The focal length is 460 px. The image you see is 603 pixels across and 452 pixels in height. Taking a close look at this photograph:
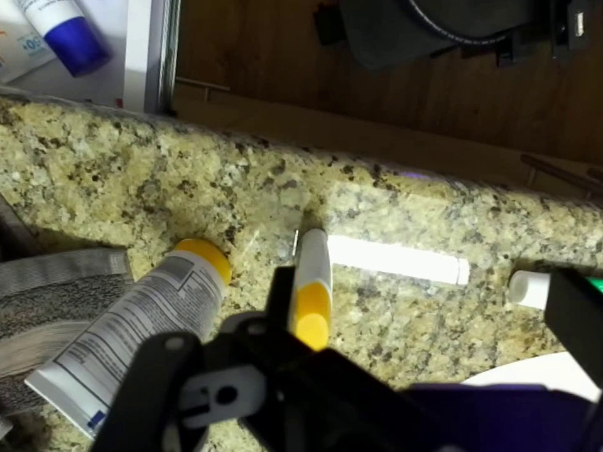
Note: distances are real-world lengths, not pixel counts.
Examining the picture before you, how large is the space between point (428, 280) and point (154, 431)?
27.1cm

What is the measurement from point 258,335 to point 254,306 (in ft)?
0.766

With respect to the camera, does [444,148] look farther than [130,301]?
Yes

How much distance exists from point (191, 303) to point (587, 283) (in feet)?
0.693

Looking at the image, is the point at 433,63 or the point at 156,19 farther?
the point at 433,63

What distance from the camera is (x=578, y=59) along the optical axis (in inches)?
41.76

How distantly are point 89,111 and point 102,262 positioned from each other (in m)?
0.101

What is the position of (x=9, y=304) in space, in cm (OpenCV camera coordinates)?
(-18.6, 5.1, 31.1)

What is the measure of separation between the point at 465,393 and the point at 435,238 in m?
0.234

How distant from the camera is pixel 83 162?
318mm

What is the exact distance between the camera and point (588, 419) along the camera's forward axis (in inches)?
2.92

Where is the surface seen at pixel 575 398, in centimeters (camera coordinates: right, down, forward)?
(5.6, 3.5, 9.0)

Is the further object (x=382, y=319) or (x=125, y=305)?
(x=382, y=319)

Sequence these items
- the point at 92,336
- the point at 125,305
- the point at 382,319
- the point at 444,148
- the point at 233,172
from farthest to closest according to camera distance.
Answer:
the point at 444,148, the point at 382,319, the point at 233,172, the point at 125,305, the point at 92,336

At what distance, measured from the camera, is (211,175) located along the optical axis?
1.033ft

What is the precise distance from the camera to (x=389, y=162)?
12.55 inches

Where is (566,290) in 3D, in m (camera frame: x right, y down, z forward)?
(0.084, 0.020, 0.140)

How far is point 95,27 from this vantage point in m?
0.411

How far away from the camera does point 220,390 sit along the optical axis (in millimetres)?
114

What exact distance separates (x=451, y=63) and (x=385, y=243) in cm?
90.3

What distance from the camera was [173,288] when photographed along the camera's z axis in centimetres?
27.5

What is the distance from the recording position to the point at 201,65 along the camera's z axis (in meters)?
1.109

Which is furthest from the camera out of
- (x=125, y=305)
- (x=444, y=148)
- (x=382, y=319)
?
(x=444, y=148)
